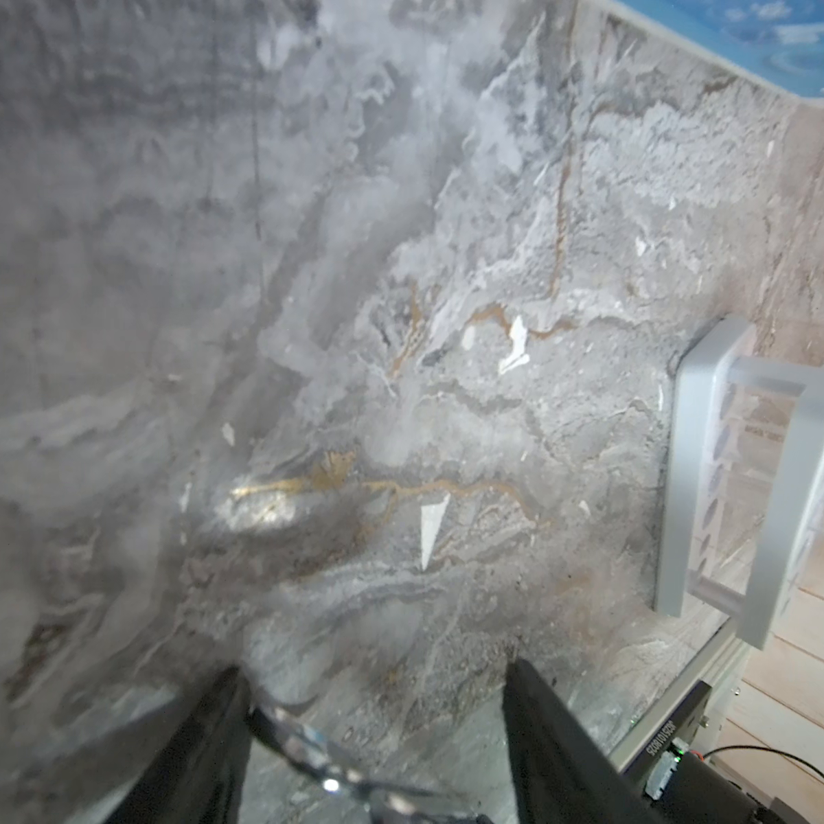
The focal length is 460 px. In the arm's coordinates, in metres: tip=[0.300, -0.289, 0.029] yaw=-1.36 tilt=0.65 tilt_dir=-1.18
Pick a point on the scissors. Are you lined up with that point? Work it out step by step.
Scissors: pixel (300, 749)
Where the gripper would land, going straight down: (323, 636)
Offset right in the picture ≈ -0.008 m
Offset up in the picture ≈ -0.028 m
Picture right, in the arm's axes = (cos(yaw), sin(yaw)) = (cos(-1.36), sin(-1.36)) = (0.209, -0.978)
Picture up, in the arm's axes = (-sin(yaw), cos(yaw)) = (0.978, 0.209)
Move = offset right * picture right + offset up * picture up = -0.008 * (0.209, -0.978) + (-0.028) * (0.978, 0.209) = (-0.029, 0.002) m
Target = tip + move = (0.300, -0.289) + (-0.029, 0.002) = (0.271, -0.287) m
Distance to move = sqrt((-0.029)^2 + 0.002^2) = 0.029 m
Lined up (within 0.02 m)? 0.029 >= 0.02, so no
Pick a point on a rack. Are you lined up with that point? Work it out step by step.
Rack: pixel (693, 464)
Where the gripper would land, going straight down: (323, 636)
Offset right in the picture ≈ 0.183 m
Offset up in the picture ≈ -0.006 m (as if seen from straight overhead; perspective puts the point's pixel above the landing spot)
Picture right, in the arm's axes = (cos(yaw), sin(yaw)) = (cos(-1.36), sin(-1.36)) = (0.209, -0.978)
Picture up, in the arm's axes = (-sin(yaw), cos(yaw)) = (0.978, 0.209)
Move = offset right * picture right + offset up * picture up = 0.183 * (0.209, -0.978) + (-0.006) * (0.978, 0.209) = (0.032, -0.180) m
Target = tip + move = (0.300, -0.289) + (0.032, -0.180) = (0.332, -0.469) m
Distance to move = sqrt(0.032^2 + (-0.180)^2) = 0.183 m
Lined up (within 0.02 m)? 0.183 >= 0.02, so no
